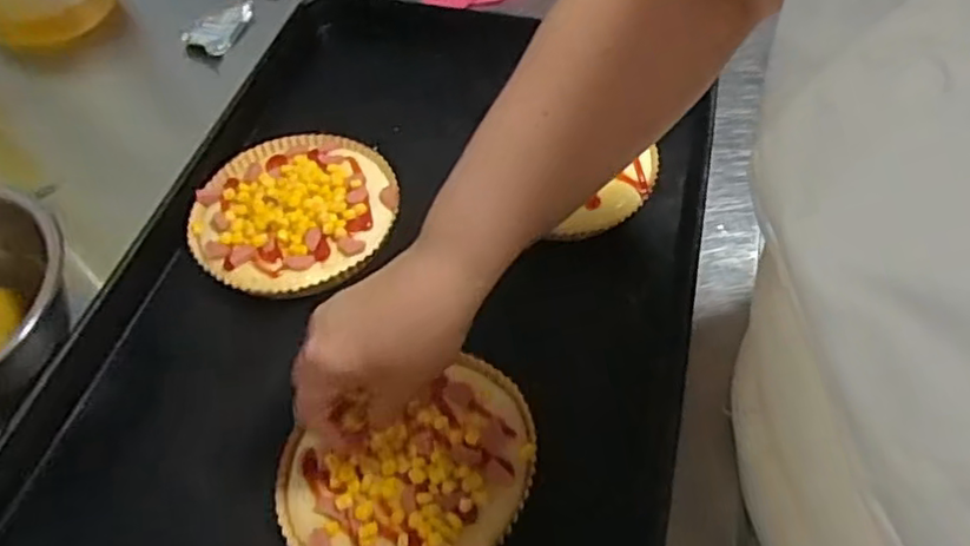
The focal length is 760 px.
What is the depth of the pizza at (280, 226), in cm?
57.2
